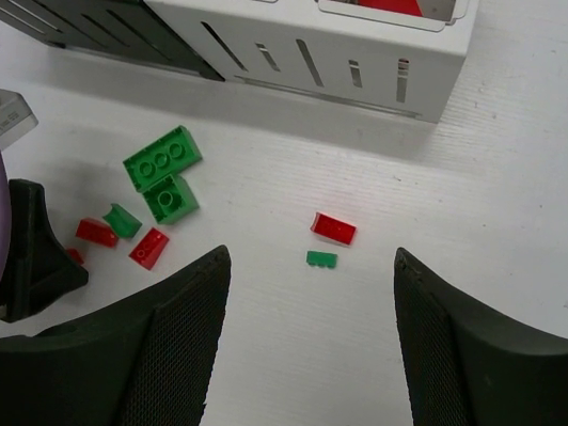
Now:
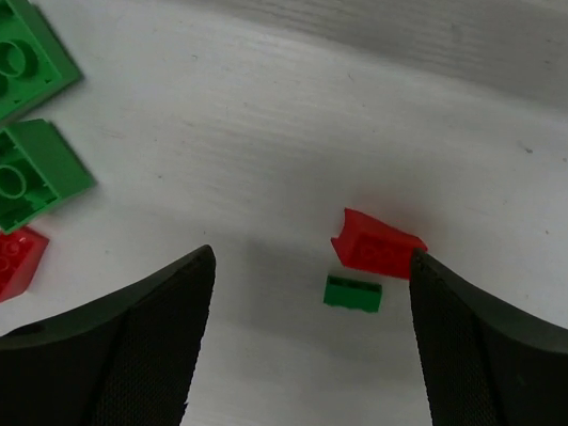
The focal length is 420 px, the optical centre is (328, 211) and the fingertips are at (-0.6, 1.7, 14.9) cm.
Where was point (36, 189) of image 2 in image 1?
[175, 204]
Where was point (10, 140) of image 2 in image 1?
[171, 180]
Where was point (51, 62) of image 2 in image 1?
[190, 152]
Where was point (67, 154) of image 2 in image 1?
[190, 191]
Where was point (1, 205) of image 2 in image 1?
[158, 210]
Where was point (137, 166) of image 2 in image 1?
[219, 198]
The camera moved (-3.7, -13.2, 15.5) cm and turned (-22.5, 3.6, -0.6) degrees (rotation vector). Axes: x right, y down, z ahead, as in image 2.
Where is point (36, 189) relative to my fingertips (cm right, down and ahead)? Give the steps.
Same point in image 1: (175, 204)
Lens distortion: small
Without the rotation = (175, 204) rotated by (22.5, -3.6, 0.6) degrees = (129, 24)
Shift in y = 24 - 189 = -165 px
Pixels from centre = 24 - 211 = -187 px
Depth = (focal length * move down - pixels from centre * move ahead) / shift = (420 * (-13.2) - (-187) * 15.5) / (-165) = (-5544 - (-2898.5)) / (-165) = -2645.5 / (-165) = 16.0 cm
Right of the camera: about -11.3 cm
Down from the camera: about -0.8 cm
From the fingertips = (right, down, depth) - fingertips = (-11.3, -0.8, 16.0) - (-0.6, 1.7, 14.9) = (-10.7, -2.5, 1.1) cm
Would the fingertips close on that exact spot? no
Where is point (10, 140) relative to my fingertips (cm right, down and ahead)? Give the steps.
Same point in image 1: (171, 180)
Lens distortion: small
Without the rotation = (171, 180) rotated by (22.5, -3.6, 0.6) degrees = (120, -6)
Shift in y = -6 - 140 = -146 px
Pixels from centre = -6 - 211 = -217 px
Depth = (focal length * move down - pixels from centre * move ahead) / shift = (420 * (-13.2) - (-217) * 15.5) / (-146) = (-5544 - (-3363.5)) / (-146) = -2180.5 / (-146) = 14.9 cm
Right of the camera: about -11.5 cm
Down from the camera: about -2.6 cm
From the fingertips = (right, down, depth) - fingertips = (-11.5, -2.6, 14.9) - (-0.6, 1.7, 14.9) = (-10.9, -4.3, 0.0) cm
Would the fingertips close on that exact spot? no
